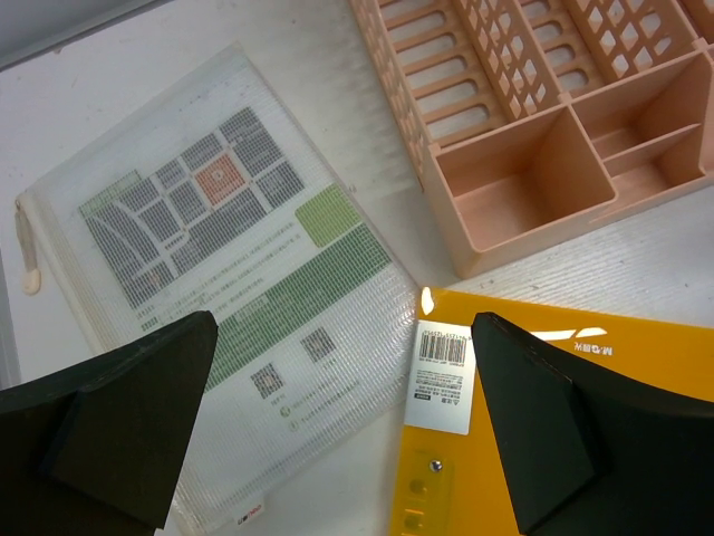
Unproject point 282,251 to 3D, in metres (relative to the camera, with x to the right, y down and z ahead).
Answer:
(-0.059, -0.017, 0.333)

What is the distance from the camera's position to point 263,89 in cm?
36.3

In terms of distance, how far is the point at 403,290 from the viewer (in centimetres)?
31.7

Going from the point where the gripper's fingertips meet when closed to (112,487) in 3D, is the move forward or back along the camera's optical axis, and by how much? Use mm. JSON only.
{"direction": "back", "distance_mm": 60}

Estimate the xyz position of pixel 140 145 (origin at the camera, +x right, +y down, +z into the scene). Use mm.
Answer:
(-186, -108, 367)

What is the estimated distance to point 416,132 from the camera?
0.918 feet

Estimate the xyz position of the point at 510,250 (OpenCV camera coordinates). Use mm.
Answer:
(89, -14, 259)

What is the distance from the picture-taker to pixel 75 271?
1.152 ft

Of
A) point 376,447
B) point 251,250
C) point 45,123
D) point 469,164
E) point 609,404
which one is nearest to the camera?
point 609,404

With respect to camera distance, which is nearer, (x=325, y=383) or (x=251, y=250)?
(x=325, y=383)

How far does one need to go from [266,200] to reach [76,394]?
277 millimetres

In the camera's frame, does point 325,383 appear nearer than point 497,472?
No

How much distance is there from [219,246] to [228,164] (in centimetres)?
6.8

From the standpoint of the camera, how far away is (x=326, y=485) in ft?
0.983

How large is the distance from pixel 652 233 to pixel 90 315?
1.398 feet

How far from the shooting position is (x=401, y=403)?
11.94 inches

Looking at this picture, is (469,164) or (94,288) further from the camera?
(94,288)

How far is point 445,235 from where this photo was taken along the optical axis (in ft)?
1.005

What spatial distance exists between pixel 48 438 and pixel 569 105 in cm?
26.8

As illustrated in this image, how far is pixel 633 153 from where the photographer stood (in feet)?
0.869

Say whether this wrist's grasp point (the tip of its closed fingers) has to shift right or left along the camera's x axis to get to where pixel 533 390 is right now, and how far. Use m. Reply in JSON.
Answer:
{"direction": "right", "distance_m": 0.046}

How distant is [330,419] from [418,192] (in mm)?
178

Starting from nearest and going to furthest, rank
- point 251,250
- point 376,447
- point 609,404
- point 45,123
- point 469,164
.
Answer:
point 609,404 < point 469,164 < point 376,447 < point 251,250 < point 45,123

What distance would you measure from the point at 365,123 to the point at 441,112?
6.0cm

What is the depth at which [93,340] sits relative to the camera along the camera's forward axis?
1.112 feet

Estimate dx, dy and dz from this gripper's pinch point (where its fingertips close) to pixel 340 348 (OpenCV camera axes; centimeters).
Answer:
(-0.8, 3.8, 16.5)

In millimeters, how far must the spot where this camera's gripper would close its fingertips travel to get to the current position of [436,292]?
164
